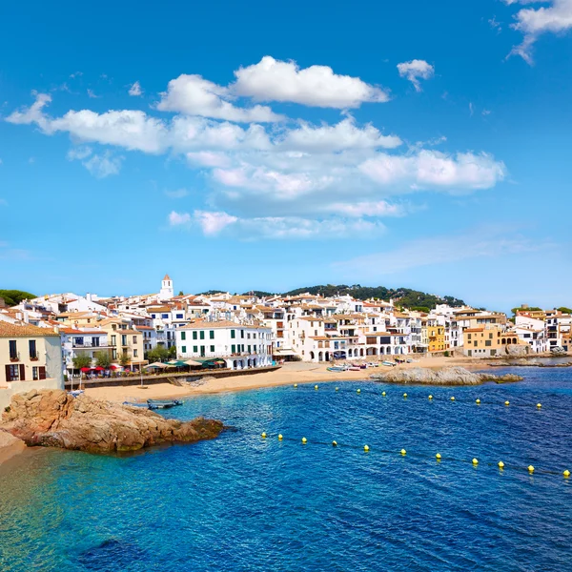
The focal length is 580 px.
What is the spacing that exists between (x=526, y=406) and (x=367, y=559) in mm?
48284

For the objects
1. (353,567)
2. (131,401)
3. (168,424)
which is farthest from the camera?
(131,401)

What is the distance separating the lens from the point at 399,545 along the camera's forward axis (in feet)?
93.1

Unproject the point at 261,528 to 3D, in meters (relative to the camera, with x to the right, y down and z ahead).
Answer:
(-1.29, 12.87, 30.88)

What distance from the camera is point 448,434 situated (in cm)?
5347

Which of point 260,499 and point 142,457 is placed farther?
point 142,457

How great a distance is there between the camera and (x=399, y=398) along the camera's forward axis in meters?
77.0

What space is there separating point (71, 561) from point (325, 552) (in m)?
11.9

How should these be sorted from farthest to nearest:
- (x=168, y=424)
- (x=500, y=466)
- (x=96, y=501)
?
(x=168, y=424) > (x=500, y=466) > (x=96, y=501)

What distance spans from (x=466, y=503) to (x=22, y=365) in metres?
40.7

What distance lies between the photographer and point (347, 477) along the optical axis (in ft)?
131

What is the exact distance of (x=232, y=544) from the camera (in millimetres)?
28984

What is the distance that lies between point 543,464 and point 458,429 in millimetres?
13851

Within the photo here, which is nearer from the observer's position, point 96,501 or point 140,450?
point 96,501

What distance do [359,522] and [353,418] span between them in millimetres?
31308

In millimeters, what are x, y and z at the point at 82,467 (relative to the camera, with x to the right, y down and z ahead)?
(-14740, 13152, 42156)

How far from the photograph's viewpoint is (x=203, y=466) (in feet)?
140

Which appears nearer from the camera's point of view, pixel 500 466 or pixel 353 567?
pixel 353 567

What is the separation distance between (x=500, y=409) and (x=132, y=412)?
41.1 meters

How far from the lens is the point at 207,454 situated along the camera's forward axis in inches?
1822

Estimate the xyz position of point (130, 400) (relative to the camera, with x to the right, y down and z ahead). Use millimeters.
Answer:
(-18510, 13642, 69125)

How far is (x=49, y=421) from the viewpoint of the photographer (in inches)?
1930

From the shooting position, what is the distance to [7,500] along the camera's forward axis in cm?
3506
